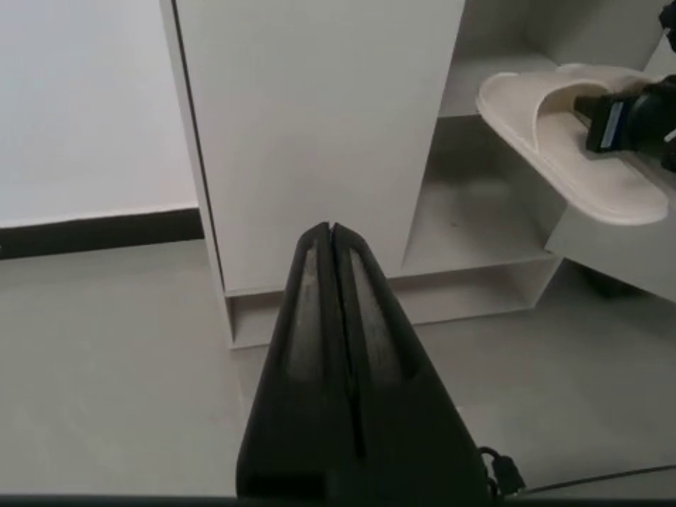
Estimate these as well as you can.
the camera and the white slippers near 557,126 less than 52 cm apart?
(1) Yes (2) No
1
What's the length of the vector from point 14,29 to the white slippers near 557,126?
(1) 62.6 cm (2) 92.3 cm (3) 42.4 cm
1
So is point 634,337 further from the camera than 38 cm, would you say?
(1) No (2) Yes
2
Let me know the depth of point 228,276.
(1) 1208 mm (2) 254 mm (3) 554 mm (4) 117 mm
3
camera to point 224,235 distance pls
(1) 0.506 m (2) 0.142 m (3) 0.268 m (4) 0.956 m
1
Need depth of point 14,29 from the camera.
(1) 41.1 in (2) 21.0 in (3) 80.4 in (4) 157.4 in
2
